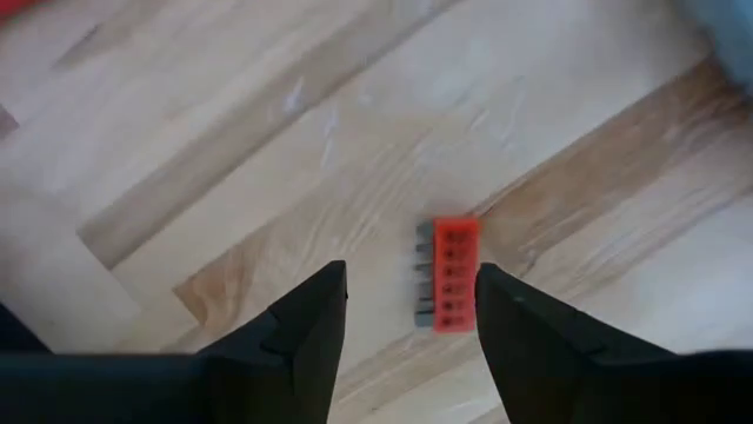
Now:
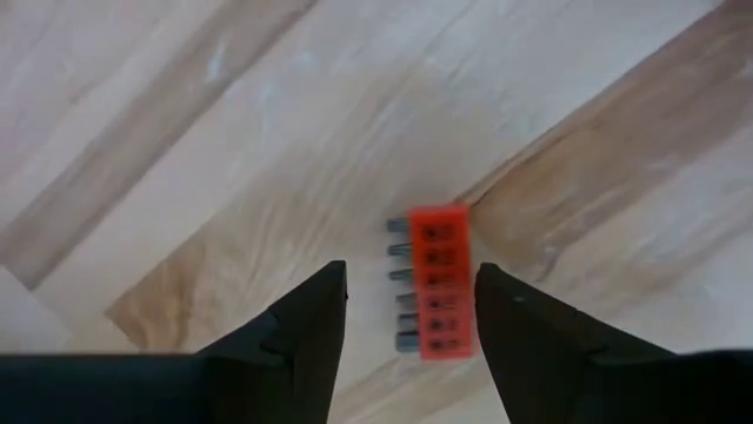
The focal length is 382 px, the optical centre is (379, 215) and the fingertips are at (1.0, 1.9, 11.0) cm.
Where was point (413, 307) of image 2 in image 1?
[431, 292]
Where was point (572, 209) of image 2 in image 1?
[549, 223]
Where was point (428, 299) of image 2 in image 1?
[444, 286]
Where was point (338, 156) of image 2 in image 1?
[382, 174]
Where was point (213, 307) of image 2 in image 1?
[266, 290]
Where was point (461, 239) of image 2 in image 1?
[471, 242]
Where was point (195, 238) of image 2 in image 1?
[259, 232]
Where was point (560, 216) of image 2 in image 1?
[541, 228]
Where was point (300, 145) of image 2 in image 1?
[354, 165]
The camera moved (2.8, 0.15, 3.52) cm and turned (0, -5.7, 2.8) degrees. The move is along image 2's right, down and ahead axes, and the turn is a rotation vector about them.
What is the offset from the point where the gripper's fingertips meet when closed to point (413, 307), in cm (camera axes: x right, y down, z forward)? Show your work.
Same point in image 1: (431, 292)
Lens distortion: small
Corrected for the turn = (431, 292) rotated by (0, 5.7, -2.8) degrees = (474, 290)
Shift in x = 474 − 413 = 61 px
Pixels from centre = 474 − 379 = 95 px
Depth = (focal length × move right − pixels from centre × move ahead) ÷ shift = (382 × 2.8 − 95 × 3.52) ÷ 61 = (1069.6 − 334.4) ÷ 61 = 735.2 ÷ 61 = 12.1 cm
Right of the camera = (x − centre x) × depth ÷ focal length = (413 − 379) × 12.1 ÷ 382 = 1.1 cm
Down from the camera = (y − centre y) × depth ÷ focal length = (307 − 215) × 12.1 ÷ 382 = 2.9 cm
Offset = (right, down, depth) − fingertips = (1.1, 2.9, 12.1) − (1.0, 1.9, 11.0) = (0.1, 1.0, 1.1) cm
Between the fingers? maybe
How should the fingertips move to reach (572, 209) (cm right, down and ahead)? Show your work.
Same point in image 1: (549, 223)
Lens distortion: small
Corrected for the turn = (549, 223) rotated by (0, 5.7, -2.8) degrees = (597, 214)
Shift in x = 597 − 572 = 25 px
Pixels from centre = 597 − 379 = 218 px
Depth = (focal length × move right − pixels from centre × move ahead) ÷ shift = (382 × 2.8 − 218 × 3.52) ÷ 25 = (1069.6 − 767.36) ÷ 25 = 302.24 ÷ 25 = 12.1 cm
Right of the camera = (x − centre x) × depth ÷ focal length = (572 − 379) × 12.1 ÷ 382 = 6.1 cm
Down from the camera = (y − centre y) × depth ÷ focal length = (209 − 215) × 12.1 ÷ 382 = -0.2 cm
Offset = (right, down, depth) − fingertips = (6.1, -0.2, 12.1) − (1.0, 1.9, 11.0) = (5.1, -2.1, 1.1) cm
Between the fingers? no
